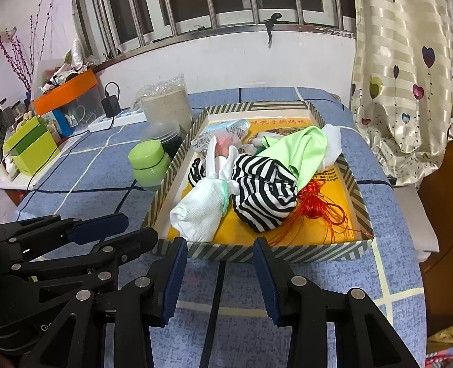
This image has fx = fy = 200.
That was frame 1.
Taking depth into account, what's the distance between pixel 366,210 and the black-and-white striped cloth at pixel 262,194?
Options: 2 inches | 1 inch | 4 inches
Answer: 4 inches
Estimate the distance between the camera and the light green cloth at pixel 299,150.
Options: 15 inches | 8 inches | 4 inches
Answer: 8 inches
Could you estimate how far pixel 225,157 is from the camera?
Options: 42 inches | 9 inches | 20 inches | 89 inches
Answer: 9 inches
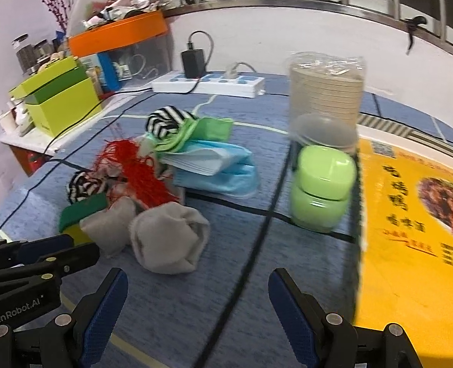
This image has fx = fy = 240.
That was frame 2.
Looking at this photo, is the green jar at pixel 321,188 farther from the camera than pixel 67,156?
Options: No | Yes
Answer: No
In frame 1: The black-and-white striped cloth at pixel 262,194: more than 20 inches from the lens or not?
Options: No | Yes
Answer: No
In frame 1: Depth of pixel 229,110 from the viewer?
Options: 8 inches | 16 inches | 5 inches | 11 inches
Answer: 16 inches
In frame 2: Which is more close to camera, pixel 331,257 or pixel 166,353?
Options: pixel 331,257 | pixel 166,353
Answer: pixel 166,353
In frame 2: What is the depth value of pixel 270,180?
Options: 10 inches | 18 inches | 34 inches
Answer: 10 inches
